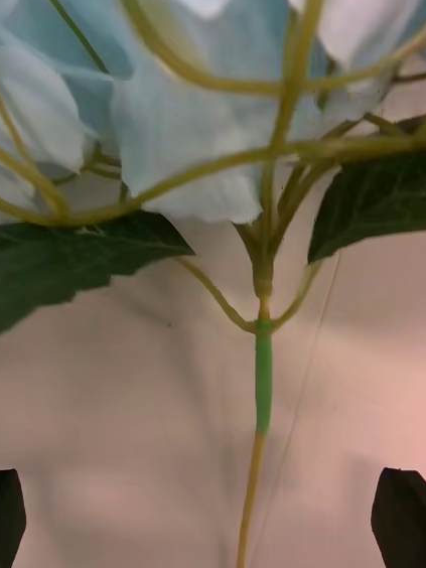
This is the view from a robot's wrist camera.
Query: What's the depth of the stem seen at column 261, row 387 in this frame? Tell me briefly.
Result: 13 cm from the camera.
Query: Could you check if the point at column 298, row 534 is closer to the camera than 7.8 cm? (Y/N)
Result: N.
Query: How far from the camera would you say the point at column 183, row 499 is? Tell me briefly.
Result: Estimated at 13 cm.
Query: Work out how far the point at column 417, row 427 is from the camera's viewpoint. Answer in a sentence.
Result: That's 13 cm.
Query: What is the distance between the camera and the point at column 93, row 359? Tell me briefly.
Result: 12 cm or so.
